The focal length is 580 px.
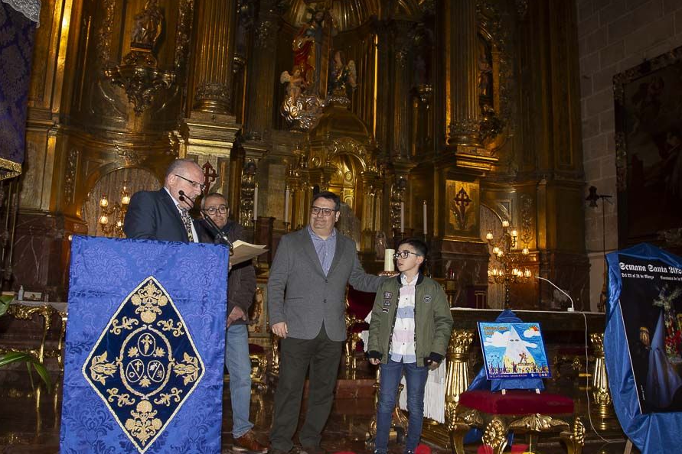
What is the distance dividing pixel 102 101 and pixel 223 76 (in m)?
2.60

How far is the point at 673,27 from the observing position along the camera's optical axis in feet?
35.8

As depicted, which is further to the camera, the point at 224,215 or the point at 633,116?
the point at 633,116

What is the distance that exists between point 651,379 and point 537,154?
31.2ft

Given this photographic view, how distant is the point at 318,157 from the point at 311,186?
577 mm

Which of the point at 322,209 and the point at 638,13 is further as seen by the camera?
the point at 638,13

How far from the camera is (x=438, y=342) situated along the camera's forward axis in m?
3.56

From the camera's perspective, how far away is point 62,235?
9169 millimetres

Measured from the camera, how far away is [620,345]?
12.2ft

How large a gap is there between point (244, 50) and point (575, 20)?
7491mm

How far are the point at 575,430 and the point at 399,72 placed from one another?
9.98 meters

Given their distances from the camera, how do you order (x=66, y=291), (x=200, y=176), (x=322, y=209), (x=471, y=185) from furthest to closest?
1. (x=471, y=185)
2. (x=66, y=291)
3. (x=322, y=209)
4. (x=200, y=176)

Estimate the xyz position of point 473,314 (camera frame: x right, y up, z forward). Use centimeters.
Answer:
(94, -62, 418)

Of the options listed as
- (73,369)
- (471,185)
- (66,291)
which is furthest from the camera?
(471,185)

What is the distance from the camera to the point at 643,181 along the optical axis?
1117 centimetres

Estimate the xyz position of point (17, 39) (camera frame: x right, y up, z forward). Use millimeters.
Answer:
(-2232, 1298, 3916)

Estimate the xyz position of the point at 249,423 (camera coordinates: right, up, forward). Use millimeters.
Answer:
(-613, -1316, 3901)

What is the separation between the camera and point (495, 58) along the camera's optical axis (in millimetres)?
13054

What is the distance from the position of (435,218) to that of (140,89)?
6.04m

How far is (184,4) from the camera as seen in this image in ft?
35.8

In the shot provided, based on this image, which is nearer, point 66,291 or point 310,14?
point 66,291

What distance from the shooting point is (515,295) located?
12116 mm

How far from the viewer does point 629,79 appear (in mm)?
11684
